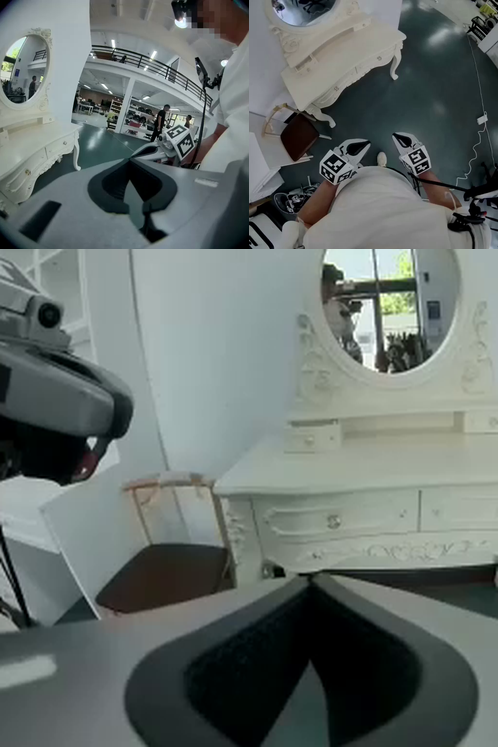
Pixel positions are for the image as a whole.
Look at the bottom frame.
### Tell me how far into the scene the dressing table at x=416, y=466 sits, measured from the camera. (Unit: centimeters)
about 62.0cm

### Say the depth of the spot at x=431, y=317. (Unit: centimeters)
about 71.3cm

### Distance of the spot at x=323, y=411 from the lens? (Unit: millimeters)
about 916mm

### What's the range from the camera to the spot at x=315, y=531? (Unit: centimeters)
about 69.3cm

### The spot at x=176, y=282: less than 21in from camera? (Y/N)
N

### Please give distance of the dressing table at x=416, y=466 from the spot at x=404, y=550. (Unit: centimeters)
about 21.0cm

